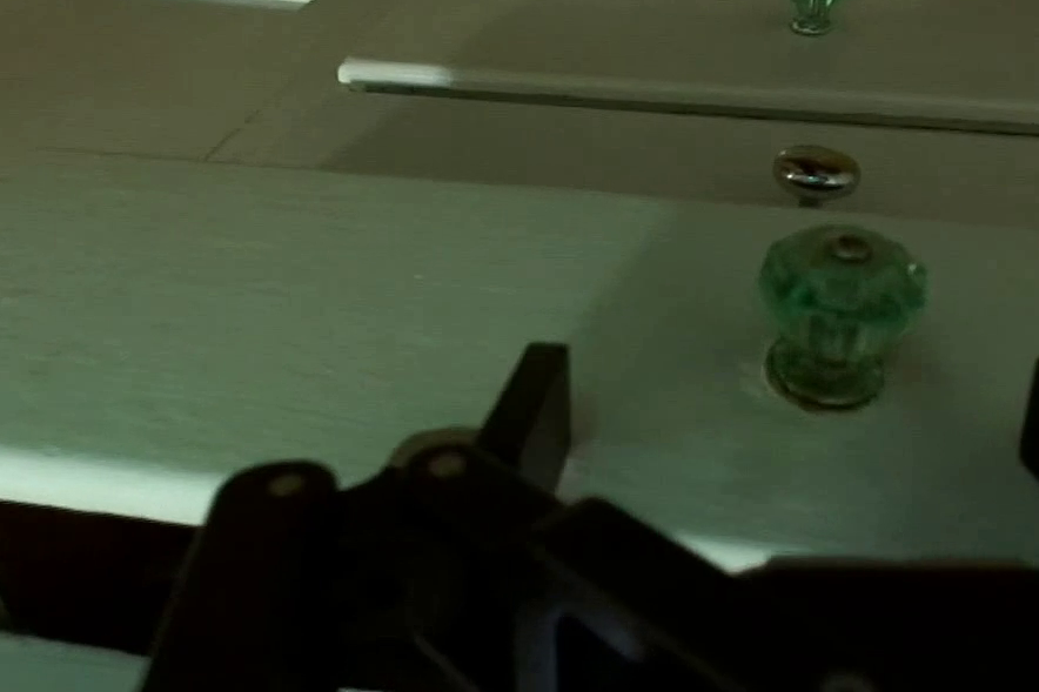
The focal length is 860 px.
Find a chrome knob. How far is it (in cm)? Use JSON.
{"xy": [816, 170], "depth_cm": 29.8}
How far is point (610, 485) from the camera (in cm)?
15.1
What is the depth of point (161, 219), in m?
0.216
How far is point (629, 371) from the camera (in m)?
0.175
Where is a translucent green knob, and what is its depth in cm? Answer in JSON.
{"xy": [842, 282], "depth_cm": 15.5}
